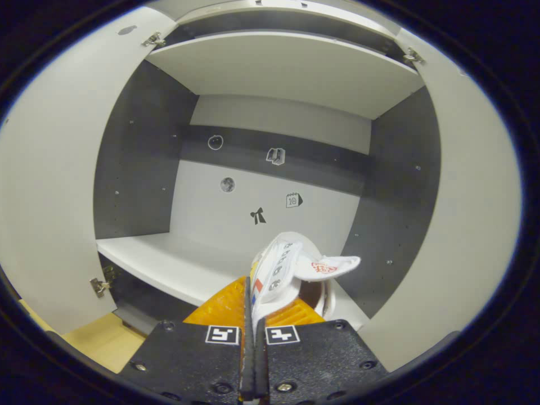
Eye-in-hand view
Need to know the nearer one: the shoe @ [291, 262] or the point at [115, 283]. Tell me briefly.

Should be the shoe @ [291, 262].

Between the point at [103, 252] and the back panel @ [255, 194], which is nearer the lens? Answer in a sentence.

The point at [103, 252] is closest.

Estimate depth: the point at [244, 96]. Tell me briefly.

Roughly 412 millimetres.

Compute the depth difference, the point at [299, 115] minus the point at [382, 194]. Tell me briefly.

Around 109 millimetres deeper.

closer to camera: the point at [187, 119] or the point at [124, 243]? Tell me briefly.

Closer: the point at [124, 243]

